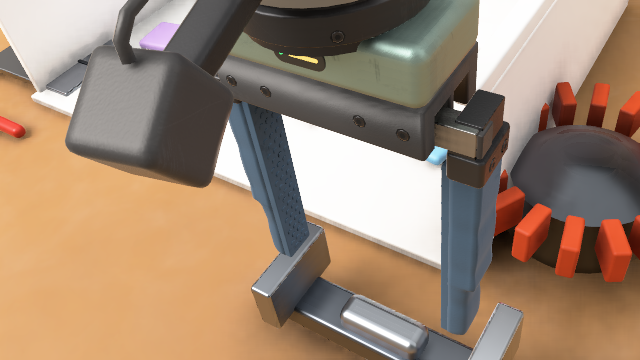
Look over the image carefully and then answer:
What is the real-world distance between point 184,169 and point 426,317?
11.10 inches

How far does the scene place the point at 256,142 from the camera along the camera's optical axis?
25.2 centimetres

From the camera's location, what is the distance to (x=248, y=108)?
0.785ft

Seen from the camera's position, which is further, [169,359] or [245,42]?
[169,359]

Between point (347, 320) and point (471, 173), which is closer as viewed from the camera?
point (471, 173)

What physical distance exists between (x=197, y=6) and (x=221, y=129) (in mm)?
30

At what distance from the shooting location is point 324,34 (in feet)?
0.527

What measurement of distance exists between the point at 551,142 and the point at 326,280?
0.549 feet

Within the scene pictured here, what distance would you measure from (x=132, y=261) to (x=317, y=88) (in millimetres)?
299

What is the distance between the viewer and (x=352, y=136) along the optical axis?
196 mm

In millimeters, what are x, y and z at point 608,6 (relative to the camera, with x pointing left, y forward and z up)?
(-234, 498, 141)

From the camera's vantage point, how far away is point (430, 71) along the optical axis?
16.5 cm

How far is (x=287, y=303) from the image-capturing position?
351 mm

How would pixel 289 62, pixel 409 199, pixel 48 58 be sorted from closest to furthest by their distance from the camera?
pixel 289 62 → pixel 409 199 → pixel 48 58

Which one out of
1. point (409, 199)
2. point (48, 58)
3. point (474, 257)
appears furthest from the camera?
point (48, 58)

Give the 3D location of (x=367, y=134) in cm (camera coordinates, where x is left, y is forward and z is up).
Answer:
(-1.5, 19.1, 1.4)

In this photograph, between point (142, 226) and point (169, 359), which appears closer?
point (169, 359)

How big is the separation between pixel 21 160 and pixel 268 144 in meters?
0.376

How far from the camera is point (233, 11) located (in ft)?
0.452

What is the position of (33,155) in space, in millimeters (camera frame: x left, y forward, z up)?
(256, 548, 22)

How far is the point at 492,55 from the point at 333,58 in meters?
0.151

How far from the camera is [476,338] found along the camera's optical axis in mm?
362

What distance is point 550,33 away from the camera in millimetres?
364
